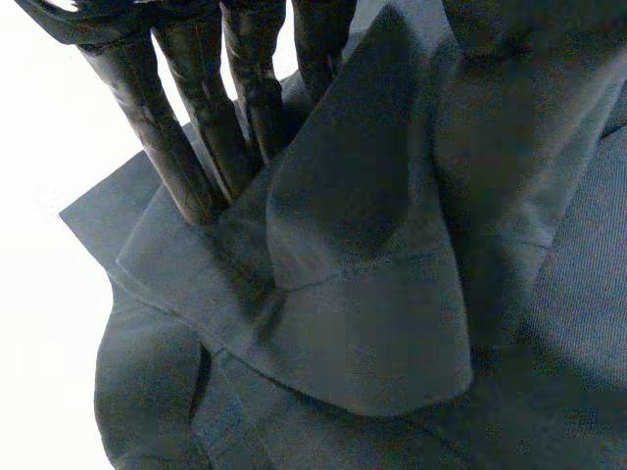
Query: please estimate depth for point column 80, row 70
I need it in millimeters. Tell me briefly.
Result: Looking through the camera, point column 80, row 70 is about 593 millimeters away.
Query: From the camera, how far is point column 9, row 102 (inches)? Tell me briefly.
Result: Along the camera's viewing axis, point column 9, row 102 is 22.4 inches out.
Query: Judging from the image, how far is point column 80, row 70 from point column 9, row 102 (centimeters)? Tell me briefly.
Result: A string stretched from point column 80, row 70 to point column 9, row 102 would measure 11.1 centimeters.
